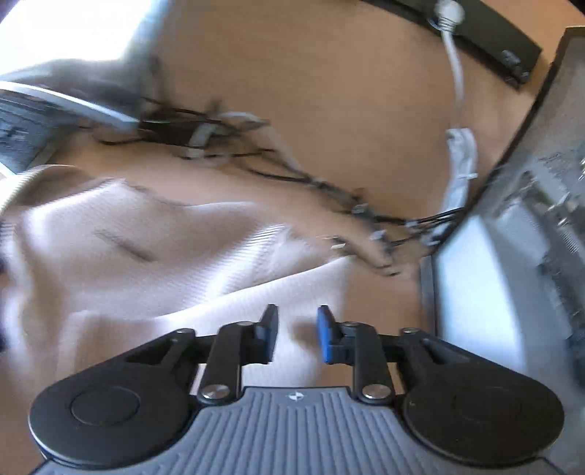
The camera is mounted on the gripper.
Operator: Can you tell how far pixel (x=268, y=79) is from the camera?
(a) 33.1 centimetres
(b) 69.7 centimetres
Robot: a
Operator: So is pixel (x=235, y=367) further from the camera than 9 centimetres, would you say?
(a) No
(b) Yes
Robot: a
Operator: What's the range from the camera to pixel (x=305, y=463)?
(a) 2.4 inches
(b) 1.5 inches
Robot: b
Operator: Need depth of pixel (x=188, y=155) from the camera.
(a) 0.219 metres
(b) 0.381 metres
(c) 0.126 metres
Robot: b
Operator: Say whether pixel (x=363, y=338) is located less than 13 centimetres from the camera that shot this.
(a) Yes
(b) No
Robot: a
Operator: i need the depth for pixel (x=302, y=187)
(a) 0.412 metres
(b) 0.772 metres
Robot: a
